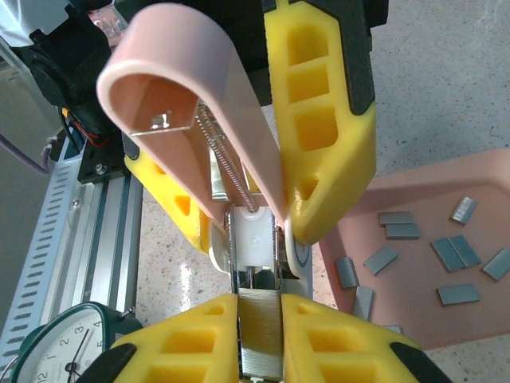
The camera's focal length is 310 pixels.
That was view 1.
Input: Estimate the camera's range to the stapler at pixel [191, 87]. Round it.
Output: Around 5 cm
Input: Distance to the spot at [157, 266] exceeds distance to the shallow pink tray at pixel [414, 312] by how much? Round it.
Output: Around 7 cm
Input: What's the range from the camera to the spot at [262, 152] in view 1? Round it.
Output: Around 7 cm
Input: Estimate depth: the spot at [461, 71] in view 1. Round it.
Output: Around 37 cm
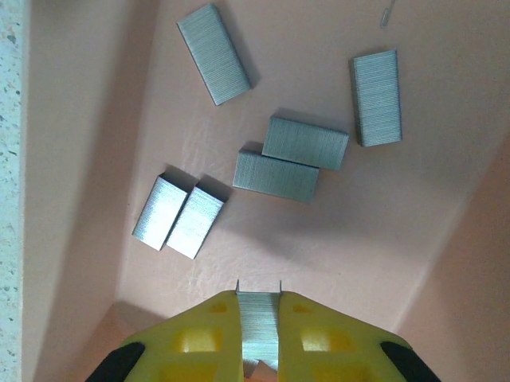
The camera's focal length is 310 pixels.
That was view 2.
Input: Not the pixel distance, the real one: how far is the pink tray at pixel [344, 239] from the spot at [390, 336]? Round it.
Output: Around 5 cm
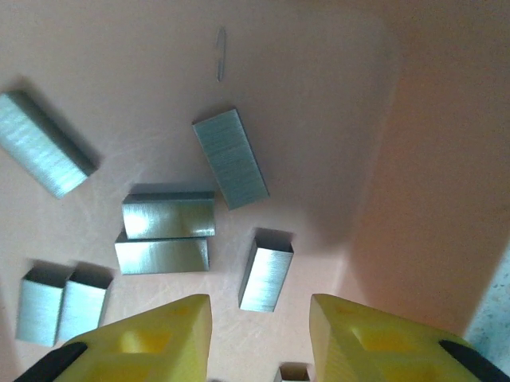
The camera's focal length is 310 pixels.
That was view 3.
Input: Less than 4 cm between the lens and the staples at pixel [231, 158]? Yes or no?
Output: No
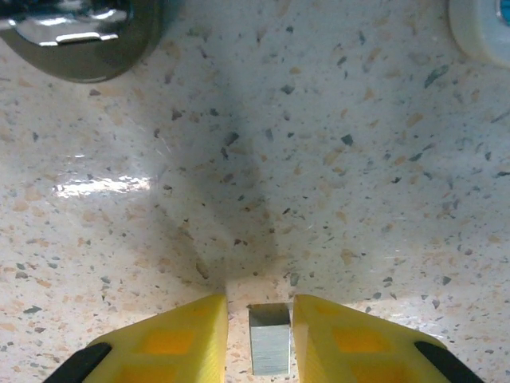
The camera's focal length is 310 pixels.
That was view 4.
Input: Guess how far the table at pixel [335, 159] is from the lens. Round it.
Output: Around 7 cm
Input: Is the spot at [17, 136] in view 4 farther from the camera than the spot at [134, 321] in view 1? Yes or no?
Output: No
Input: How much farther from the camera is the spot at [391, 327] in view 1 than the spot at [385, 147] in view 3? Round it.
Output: 14 cm
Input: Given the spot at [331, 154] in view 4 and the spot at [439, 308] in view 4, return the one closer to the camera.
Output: The spot at [331, 154] in view 4
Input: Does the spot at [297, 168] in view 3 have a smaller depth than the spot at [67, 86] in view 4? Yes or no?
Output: No
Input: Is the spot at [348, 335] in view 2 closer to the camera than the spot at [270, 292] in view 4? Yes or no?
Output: Yes
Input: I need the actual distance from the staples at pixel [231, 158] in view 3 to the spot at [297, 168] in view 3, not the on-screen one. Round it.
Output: Around 2 cm
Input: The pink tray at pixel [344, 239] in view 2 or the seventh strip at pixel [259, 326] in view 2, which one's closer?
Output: The seventh strip
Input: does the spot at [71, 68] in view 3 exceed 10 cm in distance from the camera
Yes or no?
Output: No
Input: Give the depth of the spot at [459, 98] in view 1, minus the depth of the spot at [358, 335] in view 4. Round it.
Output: 28 cm
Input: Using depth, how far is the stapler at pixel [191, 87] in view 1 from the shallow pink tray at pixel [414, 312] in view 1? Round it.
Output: Around 25 cm
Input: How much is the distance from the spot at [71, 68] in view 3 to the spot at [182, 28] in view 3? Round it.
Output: Around 3 cm
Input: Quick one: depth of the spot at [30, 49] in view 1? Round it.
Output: Around 31 cm
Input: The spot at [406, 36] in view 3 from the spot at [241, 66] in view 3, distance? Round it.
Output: Around 4 cm
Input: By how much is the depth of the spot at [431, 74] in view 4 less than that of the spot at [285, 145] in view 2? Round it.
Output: 4 cm
